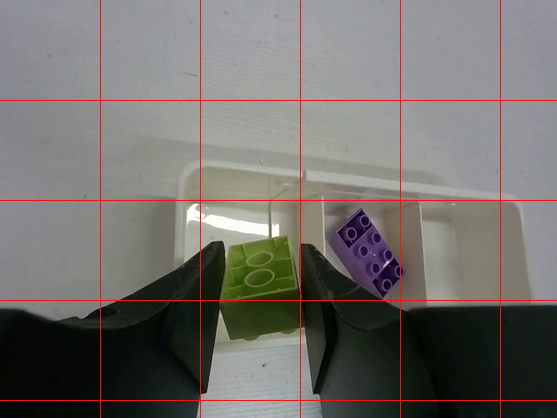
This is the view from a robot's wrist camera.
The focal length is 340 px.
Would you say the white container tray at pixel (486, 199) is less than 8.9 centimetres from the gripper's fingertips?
No

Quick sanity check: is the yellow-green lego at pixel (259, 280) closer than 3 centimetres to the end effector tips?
Yes

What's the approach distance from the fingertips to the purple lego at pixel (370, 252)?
About 5.5 centimetres

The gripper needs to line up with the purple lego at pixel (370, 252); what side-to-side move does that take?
Right: 7.3 centimetres

